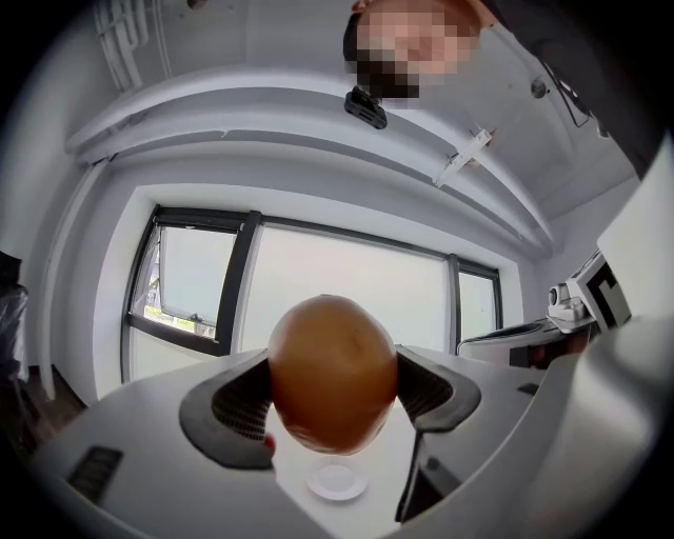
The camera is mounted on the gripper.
I need to know: is the point at (315, 292) over 200 centimeters from the camera? Reply YES or NO. -> NO
Depth comparison between the point at (211, 262) and the point at (349, 132): which is farther? -> point at (211, 262)
What's nearer the camera in this picture, the point at (362, 214) or the point at (401, 301)? -> point at (362, 214)
Could you estimate how far the point at (431, 143) is from the camera in centimetres? Leave out the unit. -> 62.4
